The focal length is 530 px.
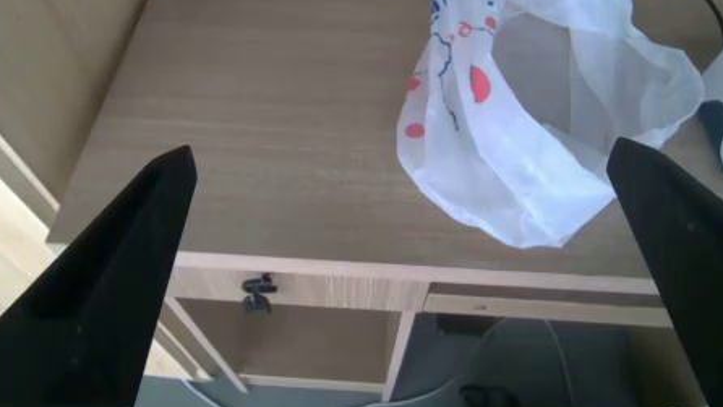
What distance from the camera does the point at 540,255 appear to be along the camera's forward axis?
43.2 cm

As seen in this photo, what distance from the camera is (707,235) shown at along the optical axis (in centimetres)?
9.4

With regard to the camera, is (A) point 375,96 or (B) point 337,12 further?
(B) point 337,12

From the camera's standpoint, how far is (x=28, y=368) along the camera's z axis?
7.1cm

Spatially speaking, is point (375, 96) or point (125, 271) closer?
point (125, 271)

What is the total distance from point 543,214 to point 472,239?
6.3 cm

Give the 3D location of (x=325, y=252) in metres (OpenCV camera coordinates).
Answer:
(-0.030, 0.038, 0.425)

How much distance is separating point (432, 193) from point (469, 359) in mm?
766

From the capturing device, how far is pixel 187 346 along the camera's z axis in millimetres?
885

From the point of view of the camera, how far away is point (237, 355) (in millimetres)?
930

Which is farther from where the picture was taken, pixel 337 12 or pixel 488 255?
pixel 337 12

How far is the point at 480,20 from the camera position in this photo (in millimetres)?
393

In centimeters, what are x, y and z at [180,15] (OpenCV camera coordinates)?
(-19.6, -20.3, 56.7)

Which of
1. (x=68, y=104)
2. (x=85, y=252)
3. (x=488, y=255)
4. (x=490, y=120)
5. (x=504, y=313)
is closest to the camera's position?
(x=85, y=252)

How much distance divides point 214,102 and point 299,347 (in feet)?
1.97

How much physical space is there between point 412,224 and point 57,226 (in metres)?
0.29

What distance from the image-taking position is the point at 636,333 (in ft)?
3.57

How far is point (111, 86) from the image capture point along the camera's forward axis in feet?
1.76

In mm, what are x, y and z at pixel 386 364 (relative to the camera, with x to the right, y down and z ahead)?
(43, 286, 971)

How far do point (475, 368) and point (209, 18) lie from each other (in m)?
0.83

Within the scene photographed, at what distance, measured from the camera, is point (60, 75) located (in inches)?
18.09

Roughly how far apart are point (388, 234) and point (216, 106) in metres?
0.21

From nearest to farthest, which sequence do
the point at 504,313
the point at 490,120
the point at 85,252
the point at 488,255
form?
the point at 85,252
the point at 490,120
the point at 488,255
the point at 504,313
